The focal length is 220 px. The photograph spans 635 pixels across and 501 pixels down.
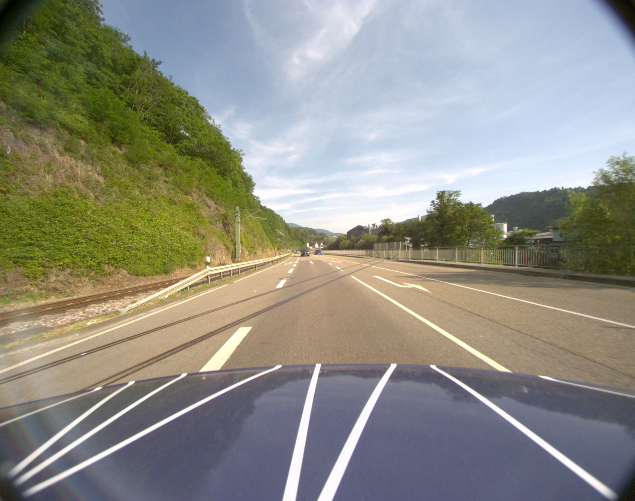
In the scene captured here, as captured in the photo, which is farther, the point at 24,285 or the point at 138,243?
the point at 138,243

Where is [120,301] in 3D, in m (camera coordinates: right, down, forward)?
(-7.62, 1.86, 8.55)

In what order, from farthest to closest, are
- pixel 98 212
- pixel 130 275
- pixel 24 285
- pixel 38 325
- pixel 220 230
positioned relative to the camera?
pixel 220 230, pixel 98 212, pixel 130 275, pixel 24 285, pixel 38 325

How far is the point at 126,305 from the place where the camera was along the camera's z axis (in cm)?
766

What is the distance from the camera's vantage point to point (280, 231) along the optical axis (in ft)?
223

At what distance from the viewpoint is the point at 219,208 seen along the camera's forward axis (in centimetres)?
3206

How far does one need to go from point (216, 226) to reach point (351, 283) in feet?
84.9

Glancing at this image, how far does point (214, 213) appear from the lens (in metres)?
30.6

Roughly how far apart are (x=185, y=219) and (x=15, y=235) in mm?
14488

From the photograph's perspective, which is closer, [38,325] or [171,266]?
[38,325]

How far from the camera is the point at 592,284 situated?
25.0ft

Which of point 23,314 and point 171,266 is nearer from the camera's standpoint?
point 23,314

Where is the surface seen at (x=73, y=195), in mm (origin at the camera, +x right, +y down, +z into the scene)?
(-16403, -3871, 14901)

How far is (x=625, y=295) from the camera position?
6161 mm

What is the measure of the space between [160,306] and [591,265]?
16.3 m

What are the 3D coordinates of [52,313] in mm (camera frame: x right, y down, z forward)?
(-9025, 2040, 7562)

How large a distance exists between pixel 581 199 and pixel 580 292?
589 cm

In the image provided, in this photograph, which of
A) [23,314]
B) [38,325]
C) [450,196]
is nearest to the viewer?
[38,325]

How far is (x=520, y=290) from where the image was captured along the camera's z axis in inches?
284

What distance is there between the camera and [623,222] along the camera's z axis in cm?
816

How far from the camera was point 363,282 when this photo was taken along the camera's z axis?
33.9ft

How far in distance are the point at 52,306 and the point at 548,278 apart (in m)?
19.3

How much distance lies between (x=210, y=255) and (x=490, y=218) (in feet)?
193
